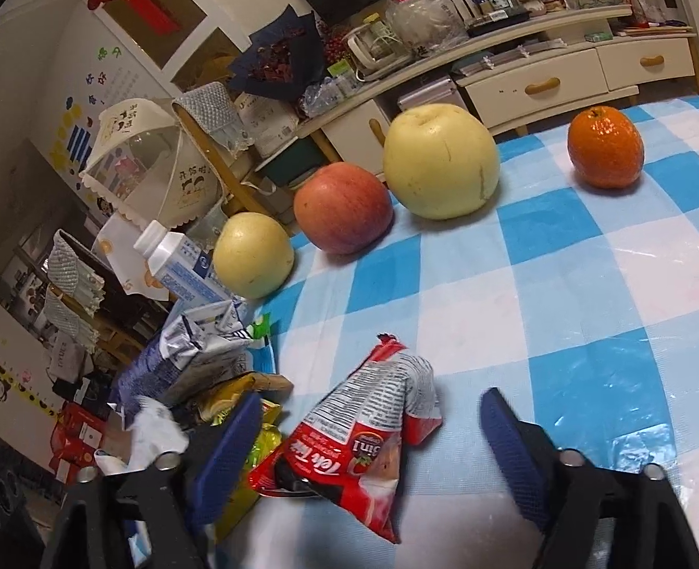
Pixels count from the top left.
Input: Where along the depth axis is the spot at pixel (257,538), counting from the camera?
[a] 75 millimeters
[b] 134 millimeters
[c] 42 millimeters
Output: [b]
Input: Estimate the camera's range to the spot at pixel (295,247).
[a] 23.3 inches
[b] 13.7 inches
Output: [b]
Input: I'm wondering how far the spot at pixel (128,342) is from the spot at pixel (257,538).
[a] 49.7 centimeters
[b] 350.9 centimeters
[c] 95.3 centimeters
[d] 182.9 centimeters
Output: [d]
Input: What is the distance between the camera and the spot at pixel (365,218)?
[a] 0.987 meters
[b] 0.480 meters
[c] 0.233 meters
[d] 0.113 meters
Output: [c]
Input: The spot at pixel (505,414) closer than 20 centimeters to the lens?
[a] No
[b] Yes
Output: [b]
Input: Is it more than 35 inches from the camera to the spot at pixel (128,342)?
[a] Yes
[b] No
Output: [a]
